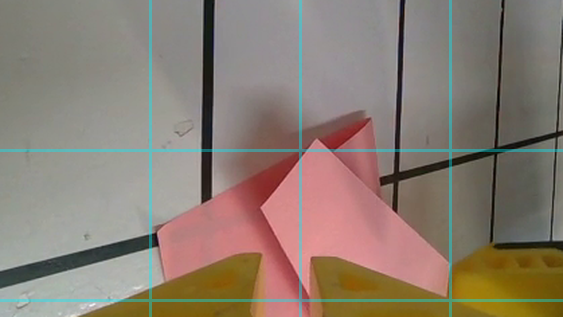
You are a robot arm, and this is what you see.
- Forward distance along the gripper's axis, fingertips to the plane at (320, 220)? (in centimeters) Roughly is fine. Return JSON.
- {"estimate_cm": 7}
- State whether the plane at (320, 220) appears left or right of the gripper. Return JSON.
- {"estimate": "right"}
